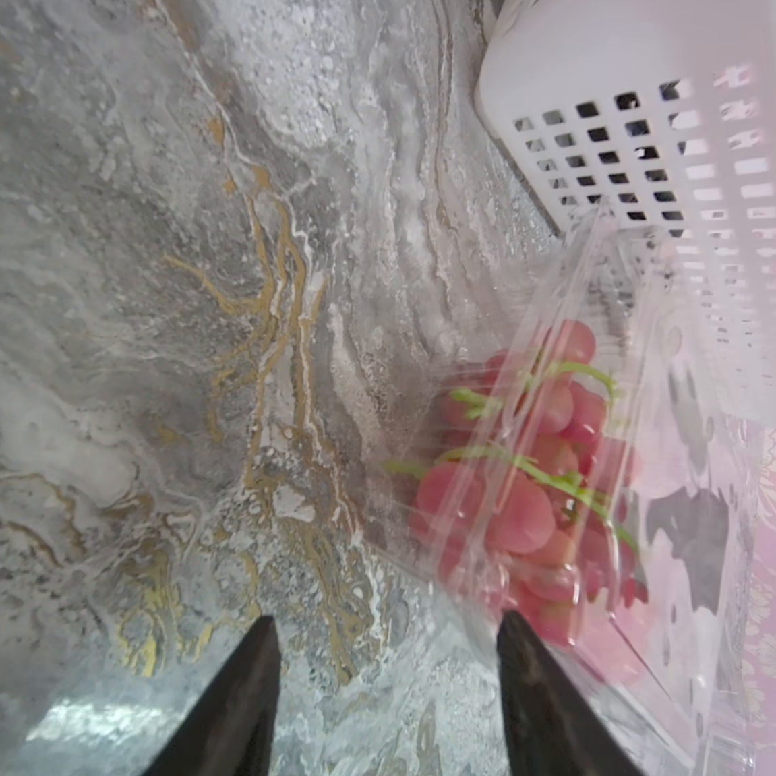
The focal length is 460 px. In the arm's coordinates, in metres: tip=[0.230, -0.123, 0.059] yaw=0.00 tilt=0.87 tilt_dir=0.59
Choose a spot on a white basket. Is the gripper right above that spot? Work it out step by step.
White basket: at (671, 98)
Going straight down, the gripper lands at: (270, 561)
Offset right in the image ≈ 0.089 m
Offset up in the image ≈ 0.126 m
Image right, in the arm's axes = (cos(yaw), sin(yaw)) = (cos(0.00), sin(0.00)) = (1.000, 0.000)
Image up, in the arm's axes = (-sin(yaw), cos(yaw)) = (0.000, 1.000)
Move = offset right × image right + offset up × image up = 0.089 × (1.000, 0.000) + 0.126 × (0.000, 1.000) = (0.089, 0.126) m
Goal = tip + move = (0.230, -0.123) + (0.089, 0.126) = (0.319, 0.003) m
Length of the move = √(0.089² + 0.126²) = 0.154 m
Lined up (within 0.02 m)? 0.154 ≥ 0.02, so no
